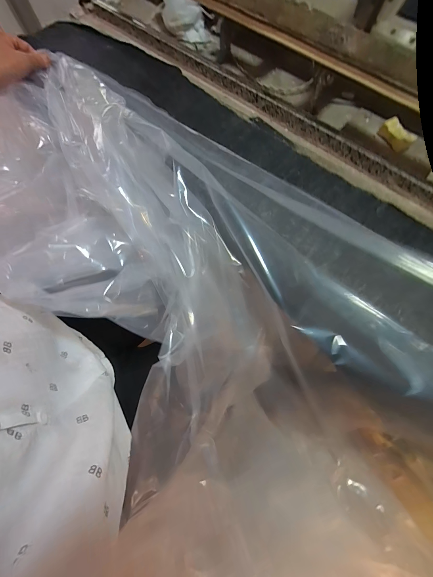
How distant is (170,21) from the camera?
0.466m

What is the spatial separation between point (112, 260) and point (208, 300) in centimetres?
13.7

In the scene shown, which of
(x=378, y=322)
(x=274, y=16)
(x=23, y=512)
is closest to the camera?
(x=23, y=512)

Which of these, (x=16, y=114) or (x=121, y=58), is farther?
(x=121, y=58)

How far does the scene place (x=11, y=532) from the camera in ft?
0.525

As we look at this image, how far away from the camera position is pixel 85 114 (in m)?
0.323

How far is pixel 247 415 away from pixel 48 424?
0.635 meters

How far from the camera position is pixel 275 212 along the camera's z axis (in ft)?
1.167

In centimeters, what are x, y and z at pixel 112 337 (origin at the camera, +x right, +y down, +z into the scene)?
(-19.4, 9.1, 45.0)

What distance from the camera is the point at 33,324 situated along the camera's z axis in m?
0.296

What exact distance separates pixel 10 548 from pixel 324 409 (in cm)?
70.0

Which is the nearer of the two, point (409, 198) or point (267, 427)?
point (409, 198)

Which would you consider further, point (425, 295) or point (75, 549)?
point (425, 295)

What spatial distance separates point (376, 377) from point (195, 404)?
230 mm

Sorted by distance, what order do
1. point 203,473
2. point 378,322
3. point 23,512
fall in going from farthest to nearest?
point 203,473 → point 378,322 → point 23,512

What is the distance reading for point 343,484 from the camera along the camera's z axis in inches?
21.33

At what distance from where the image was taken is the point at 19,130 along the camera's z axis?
0.425 m

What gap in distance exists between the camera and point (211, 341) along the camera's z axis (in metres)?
0.336

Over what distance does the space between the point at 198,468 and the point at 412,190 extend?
2.606 ft

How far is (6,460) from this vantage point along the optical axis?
0.174 meters

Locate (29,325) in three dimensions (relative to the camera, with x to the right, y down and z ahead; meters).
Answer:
(-0.225, 0.044, 0.288)

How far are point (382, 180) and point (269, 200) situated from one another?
0.177 metres

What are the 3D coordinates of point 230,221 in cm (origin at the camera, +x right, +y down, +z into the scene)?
(1.9, -9.4, 33.6)
